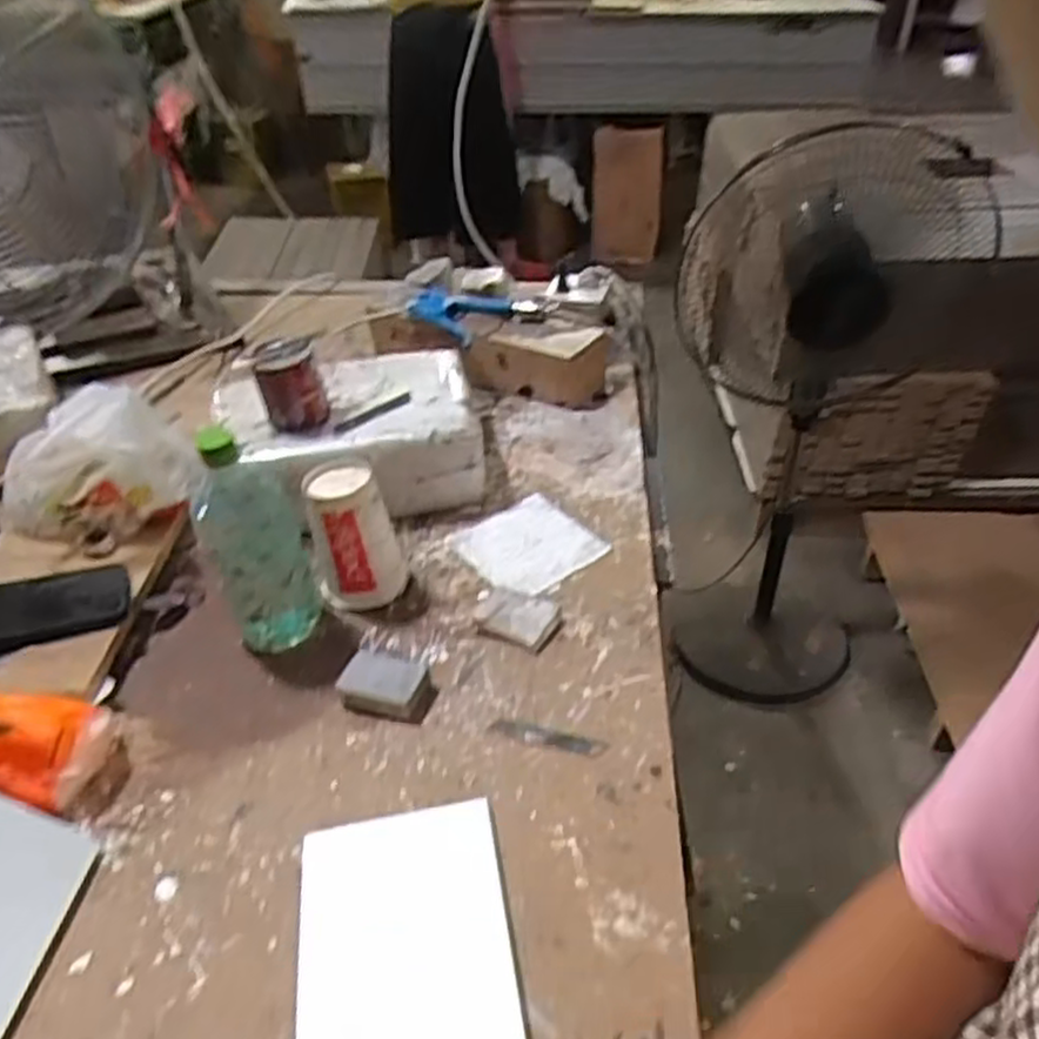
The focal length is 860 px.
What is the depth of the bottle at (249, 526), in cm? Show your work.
Endpoints: (202, 428), (299, 647)
Actual size ≈ 20.4 cm
Apparent size = √((299 − 202)² + (647 − 428)²) = 240 px
Depth = focal length × actual size ÷ apparent size = 860 × 20.4 ÷ 240 = 73.1 cm
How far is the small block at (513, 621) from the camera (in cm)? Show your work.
Endpoints: (478, 602), (558, 631)
Actual size ≈ 7.8 cm
Apparent size = √((558 − 478)² + (631 − 602)²) = 85 px
Depth = focal length × actual size ÷ apparent size = 860 × 7.8 ÷ 85 = 78.9 cm
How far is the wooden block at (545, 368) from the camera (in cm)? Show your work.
Endpoints: (462, 360), (608, 360)
Actual size ≈ 18.3 cm
Apparent size = 608 − 462 = 146 px
Depth = focal length × actual size ÷ apparent size = 860 × 18.3 ÷ 146 = 107.8 cm
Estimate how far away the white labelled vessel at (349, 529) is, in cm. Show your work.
Endpoints: (327, 465), (379, 610)
Actual size ≈ 14.4 cm
Apparent size = √((379 − 327)² + (610 − 465)²) = 154 px
Depth = focal length × actual size ÷ apparent size = 860 × 14.4 ÷ 154 = 80.4 cm
